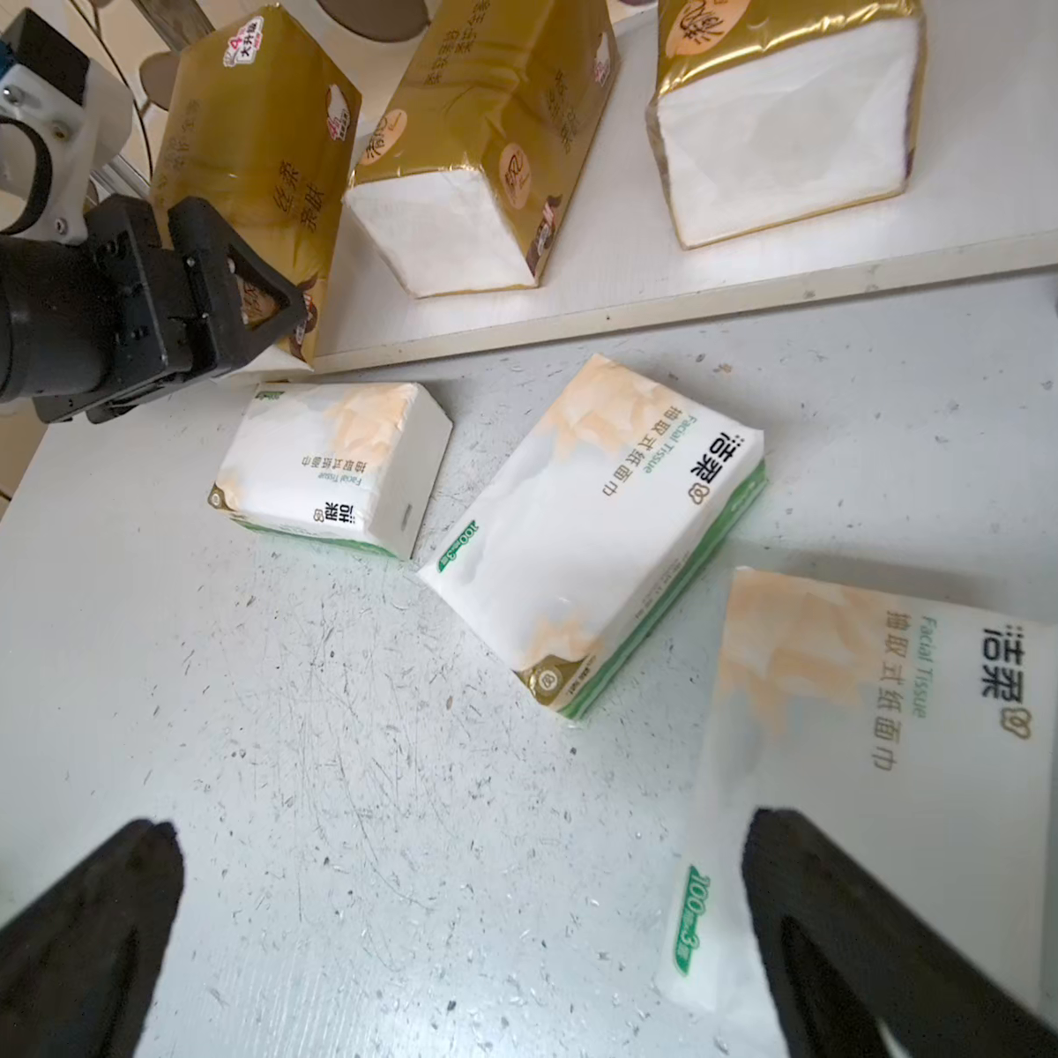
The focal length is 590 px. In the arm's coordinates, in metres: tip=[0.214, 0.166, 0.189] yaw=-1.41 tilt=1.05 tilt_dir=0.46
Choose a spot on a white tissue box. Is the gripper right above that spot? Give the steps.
White tissue box: pixel (332, 457)
Going straight down, the gripper lands at: (661, 869)
Error right in the picture ≈ -0.140 m
Error up in the picture ≈ 0.193 m
Picture right, in the arm's axes = (cos(yaw), sin(yaw)) = (cos(-1.41), sin(-1.41)) = (0.160, -0.987)
Picture up, in the arm's axes = (-sin(yaw), cos(yaw)) = (0.987, 0.160)
Move = error right × picture right + error up × picture up = -0.140 × (0.160, -0.987) + 0.193 × (0.987, 0.160) = (0.168, 0.169) m
Goal = tip + move = (0.214, 0.166) + (0.168, 0.169) = (0.382, 0.335) m
Length of the move = √(0.168² + 0.169²) = 0.238 m
Lined up (within 0.02 m)? 0.238 ≥ 0.02, so no
